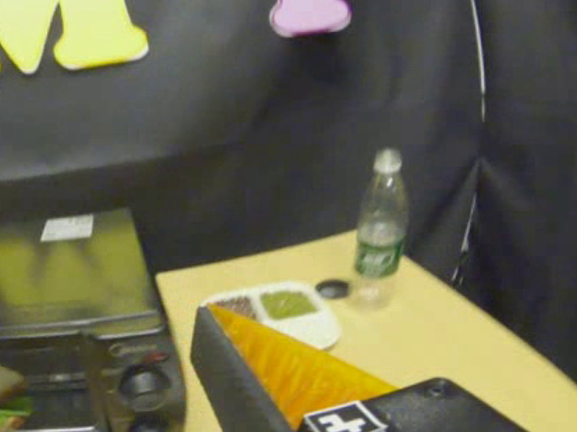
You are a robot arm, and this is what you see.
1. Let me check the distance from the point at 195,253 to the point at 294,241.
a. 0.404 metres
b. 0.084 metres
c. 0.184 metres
c
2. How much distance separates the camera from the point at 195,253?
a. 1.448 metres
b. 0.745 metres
b
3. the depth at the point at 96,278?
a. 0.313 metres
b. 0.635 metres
a
